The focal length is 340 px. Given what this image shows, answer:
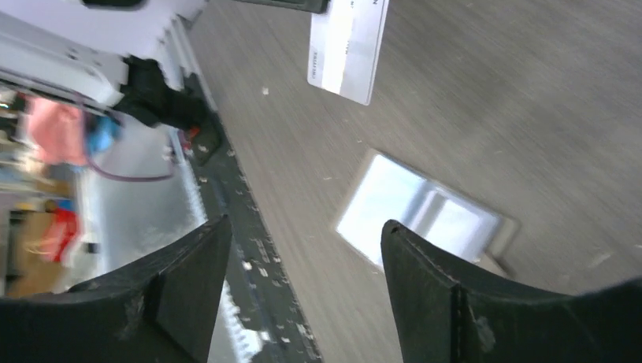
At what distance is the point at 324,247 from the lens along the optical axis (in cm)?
39.3

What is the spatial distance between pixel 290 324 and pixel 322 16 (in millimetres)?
334

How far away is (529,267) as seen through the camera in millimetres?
266

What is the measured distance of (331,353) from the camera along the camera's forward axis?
36.2 cm

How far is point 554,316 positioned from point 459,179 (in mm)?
281

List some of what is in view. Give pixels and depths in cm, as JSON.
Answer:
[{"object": "card", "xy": [349, 39], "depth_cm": 20.9}]

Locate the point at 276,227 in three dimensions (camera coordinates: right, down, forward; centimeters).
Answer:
(-5.9, 6.1, 44.7)

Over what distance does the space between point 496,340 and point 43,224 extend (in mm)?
4268

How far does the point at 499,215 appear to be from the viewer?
0.926 feet

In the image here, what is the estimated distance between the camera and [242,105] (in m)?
0.545

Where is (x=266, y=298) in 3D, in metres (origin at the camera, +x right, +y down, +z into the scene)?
(-0.070, 0.149, 0.434)

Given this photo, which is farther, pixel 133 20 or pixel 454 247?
pixel 133 20

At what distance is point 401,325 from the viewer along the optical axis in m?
0.118

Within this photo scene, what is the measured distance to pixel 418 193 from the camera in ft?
1.058

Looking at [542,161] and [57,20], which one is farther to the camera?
[57,20]

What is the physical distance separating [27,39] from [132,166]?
1.309ft

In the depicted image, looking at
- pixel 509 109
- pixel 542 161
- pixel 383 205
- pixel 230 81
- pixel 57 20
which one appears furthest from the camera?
pixel 57 20

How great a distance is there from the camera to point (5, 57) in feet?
1.290
